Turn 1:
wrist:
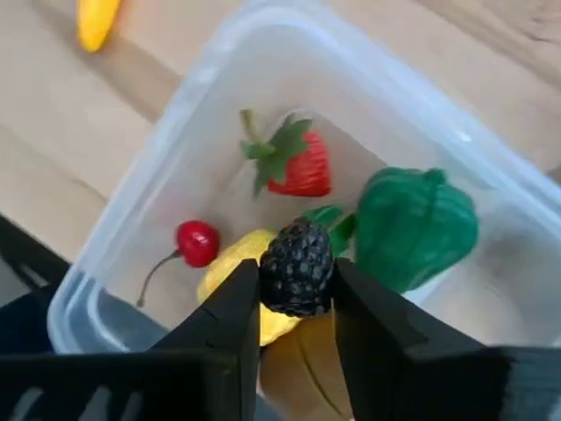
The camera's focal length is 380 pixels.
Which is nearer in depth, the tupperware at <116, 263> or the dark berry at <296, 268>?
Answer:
The dark berry, by the look of it.
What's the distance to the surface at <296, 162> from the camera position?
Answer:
15.9 cm or so.
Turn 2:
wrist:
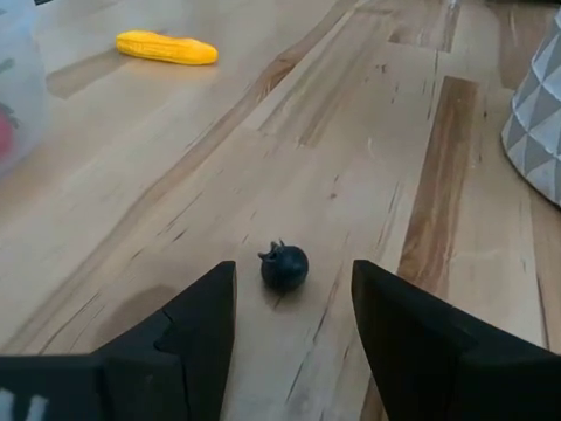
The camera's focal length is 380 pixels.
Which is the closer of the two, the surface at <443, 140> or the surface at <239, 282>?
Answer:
The surface at <239, 282> is in front.
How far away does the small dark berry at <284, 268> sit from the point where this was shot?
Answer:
Its depth is about 11.5 cm.
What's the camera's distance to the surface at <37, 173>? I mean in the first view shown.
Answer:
I'd estimate 21.5 cm.
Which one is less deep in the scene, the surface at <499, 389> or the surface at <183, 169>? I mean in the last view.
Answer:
The surface at <499, 389> is in front.
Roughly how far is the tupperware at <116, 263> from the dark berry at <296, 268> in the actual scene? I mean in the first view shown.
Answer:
Straight line: 16.1 cm.
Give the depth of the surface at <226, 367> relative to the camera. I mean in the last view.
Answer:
Looks like 9.0 cm.
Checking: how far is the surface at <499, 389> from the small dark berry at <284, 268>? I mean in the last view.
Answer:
They're about 7.0 cm apart.
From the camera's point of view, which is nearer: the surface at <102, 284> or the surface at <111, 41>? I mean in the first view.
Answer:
The surface at <111, 41>, by the look of it.
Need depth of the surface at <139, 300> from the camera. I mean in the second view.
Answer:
11.4 cm from the camera.
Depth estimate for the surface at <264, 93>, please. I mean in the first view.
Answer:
Depth: 18.7 cm.
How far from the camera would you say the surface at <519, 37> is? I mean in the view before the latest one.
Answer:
16.6 cm or so.
